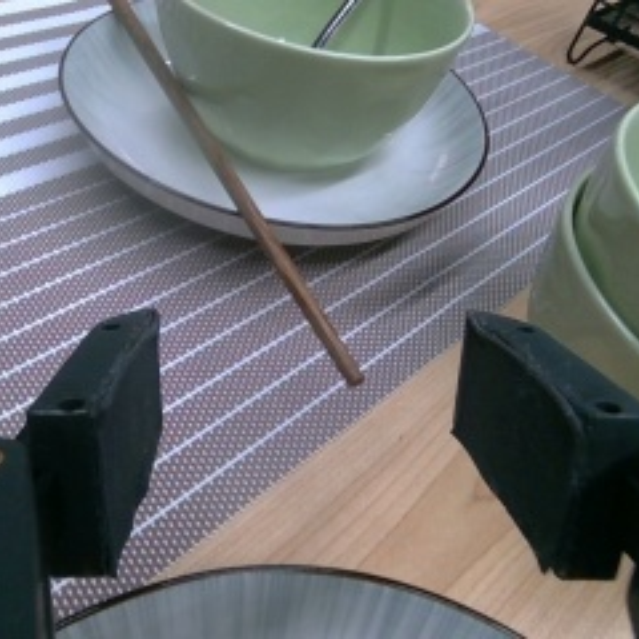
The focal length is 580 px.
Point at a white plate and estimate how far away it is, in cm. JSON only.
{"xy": [352, 206], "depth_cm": 23.8}
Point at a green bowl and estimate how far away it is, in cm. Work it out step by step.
Position in the image: (302, 105)
Edges: (185, 85), (435, 85)
Size in the image = 435 - 185 = 250 px
Actual size ≈ 9.0 cm
Depth = focal length · actual size / size in the image = 580 · 9.0 / 250 = 20.9 cm
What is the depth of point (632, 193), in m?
0.13
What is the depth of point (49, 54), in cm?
29.0
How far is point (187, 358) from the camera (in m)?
0.19
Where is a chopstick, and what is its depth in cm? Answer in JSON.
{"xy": [275, 251], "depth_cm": 17.2}
